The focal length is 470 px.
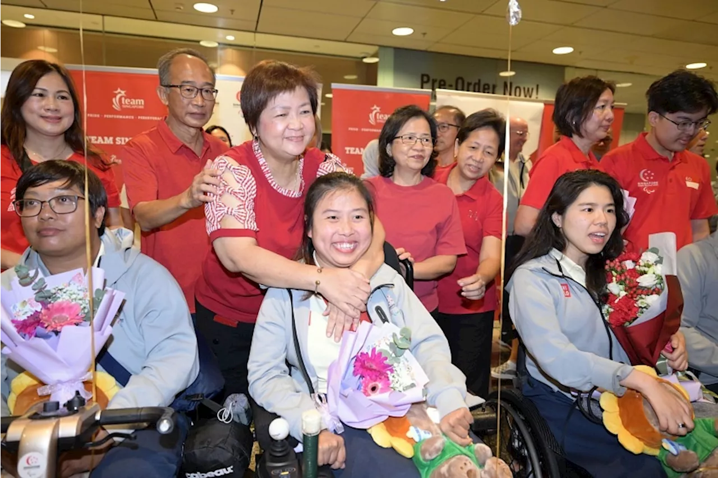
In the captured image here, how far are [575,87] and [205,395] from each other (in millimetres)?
2164

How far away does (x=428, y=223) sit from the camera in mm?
2105

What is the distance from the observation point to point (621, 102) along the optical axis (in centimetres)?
536

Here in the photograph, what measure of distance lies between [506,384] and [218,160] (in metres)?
1.91

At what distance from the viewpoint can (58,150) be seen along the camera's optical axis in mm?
1554

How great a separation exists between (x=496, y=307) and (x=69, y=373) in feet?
6.37

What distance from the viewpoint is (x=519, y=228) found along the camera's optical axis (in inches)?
86.4

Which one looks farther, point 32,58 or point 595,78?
point 595,78

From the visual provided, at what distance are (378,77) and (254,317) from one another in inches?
219

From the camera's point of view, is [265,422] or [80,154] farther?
[80,154]

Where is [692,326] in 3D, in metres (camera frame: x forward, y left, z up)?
(1.93, -1.36, -0.36)

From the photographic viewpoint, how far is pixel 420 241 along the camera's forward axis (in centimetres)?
209

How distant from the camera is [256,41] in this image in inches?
232

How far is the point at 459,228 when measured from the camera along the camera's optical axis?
2.15 meters

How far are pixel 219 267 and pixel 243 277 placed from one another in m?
0.10

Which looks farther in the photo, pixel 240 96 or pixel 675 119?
pixel 675 119

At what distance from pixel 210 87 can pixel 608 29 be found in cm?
416

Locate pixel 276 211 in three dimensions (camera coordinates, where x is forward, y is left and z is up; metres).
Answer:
(1.63, 0.28, 0.09)

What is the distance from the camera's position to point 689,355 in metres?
1.87

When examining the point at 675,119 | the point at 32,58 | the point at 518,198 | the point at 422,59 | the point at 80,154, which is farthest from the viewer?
the point at 422,59

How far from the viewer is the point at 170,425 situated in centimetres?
90

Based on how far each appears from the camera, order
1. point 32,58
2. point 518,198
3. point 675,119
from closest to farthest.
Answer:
point 32,58
point 675,119
point 518,198

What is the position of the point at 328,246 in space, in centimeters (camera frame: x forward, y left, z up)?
(152, 10, -2)
